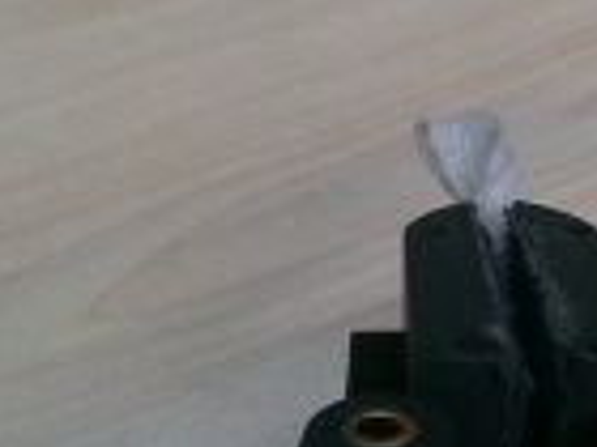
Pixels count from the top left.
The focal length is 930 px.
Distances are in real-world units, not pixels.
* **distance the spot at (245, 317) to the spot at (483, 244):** 6.6 cm
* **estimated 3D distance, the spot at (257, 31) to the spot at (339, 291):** 6.2 cm
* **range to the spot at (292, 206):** 17.1 cm
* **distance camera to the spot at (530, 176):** 17.4 cm
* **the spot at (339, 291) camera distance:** 16.2 cm
